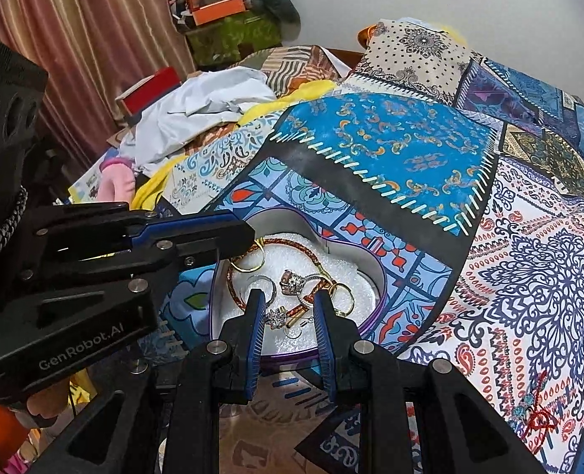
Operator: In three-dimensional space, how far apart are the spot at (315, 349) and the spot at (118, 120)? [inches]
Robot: approx 68.7 inches
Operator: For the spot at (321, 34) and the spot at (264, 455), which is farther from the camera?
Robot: The spot at (321, 34), I'd say.
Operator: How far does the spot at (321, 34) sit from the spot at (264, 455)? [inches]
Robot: ~69.4 inches
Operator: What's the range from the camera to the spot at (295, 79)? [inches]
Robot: Looks like 30.4 inches.
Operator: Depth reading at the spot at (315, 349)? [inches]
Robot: 4.5 inches or so.
